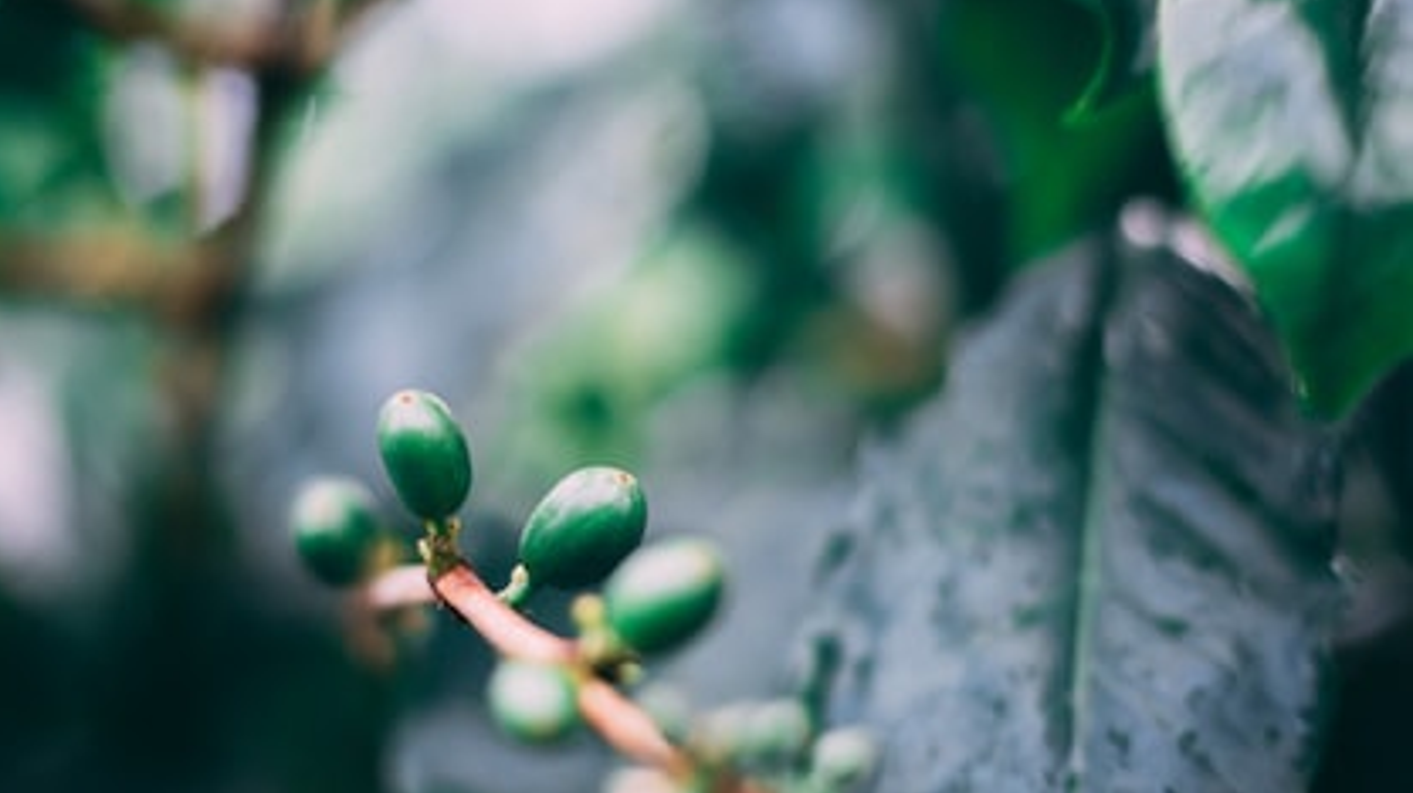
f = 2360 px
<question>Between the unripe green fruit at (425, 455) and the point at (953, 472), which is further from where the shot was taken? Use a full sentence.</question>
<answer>Comparing how far the point at (953, 472) and the unripe green fruit at (425, 455) are from the camera, the farther is the point at (953, 472).</answer>
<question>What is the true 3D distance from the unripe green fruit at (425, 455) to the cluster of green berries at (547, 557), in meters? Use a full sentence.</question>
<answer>The straight-line distance between the unripe green fruit at (425, 455) and the cluster of green berries at (547, 557) is 0.017 meters.</answer>
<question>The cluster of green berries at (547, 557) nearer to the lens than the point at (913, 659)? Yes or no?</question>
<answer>Yes.</answer>
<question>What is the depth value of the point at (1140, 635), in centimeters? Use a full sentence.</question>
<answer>The distance between the lens and the point at (1140, 635) is 29.6 centimeters.</answer>
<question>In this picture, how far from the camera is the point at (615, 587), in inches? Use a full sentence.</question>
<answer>The distance from the camera to the point at (615, 587) is 9.8 inches.</answer>
